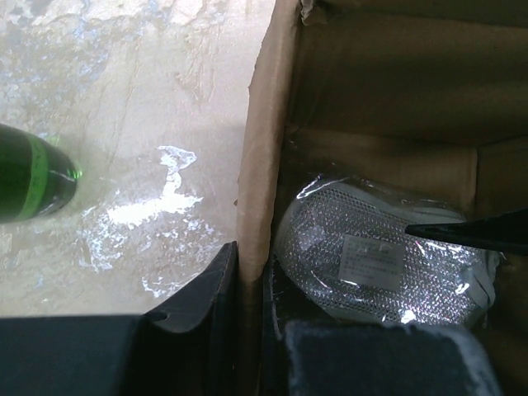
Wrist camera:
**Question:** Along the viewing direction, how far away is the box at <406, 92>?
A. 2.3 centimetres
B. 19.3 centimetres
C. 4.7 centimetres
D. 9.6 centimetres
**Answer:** B.

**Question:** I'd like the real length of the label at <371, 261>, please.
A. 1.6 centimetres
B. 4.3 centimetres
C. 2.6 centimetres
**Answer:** B.

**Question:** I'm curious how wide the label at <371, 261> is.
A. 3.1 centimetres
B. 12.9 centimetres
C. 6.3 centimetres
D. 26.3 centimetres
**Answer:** A.

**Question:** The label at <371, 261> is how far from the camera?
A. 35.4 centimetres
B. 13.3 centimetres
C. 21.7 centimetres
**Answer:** C.

